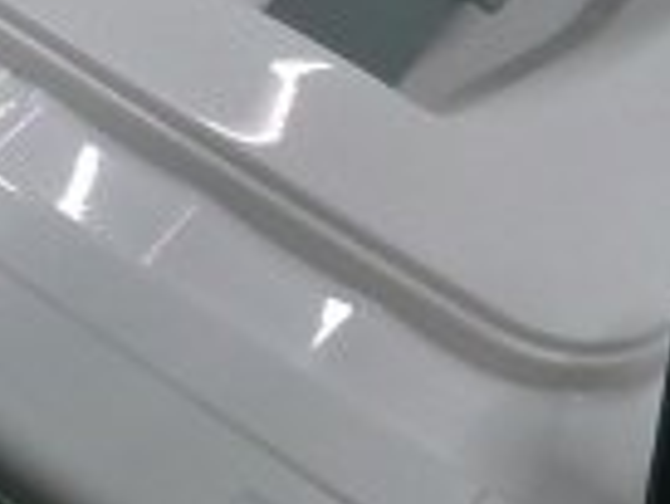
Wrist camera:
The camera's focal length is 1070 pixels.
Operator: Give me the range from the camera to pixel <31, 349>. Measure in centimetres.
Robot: Its depth is about 9.0 centimetres.
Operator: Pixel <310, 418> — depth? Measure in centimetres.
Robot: About 9.4 centimetres from the camera.
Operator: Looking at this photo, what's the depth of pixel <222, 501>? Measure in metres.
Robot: The camera is 0.088 metres from pixel <222, 501>.
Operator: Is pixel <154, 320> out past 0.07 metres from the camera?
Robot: yes
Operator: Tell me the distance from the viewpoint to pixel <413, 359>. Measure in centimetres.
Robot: Depth: 11.0 centimetres.
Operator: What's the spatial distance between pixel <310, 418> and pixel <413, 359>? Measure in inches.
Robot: Just about 0.7 inches.
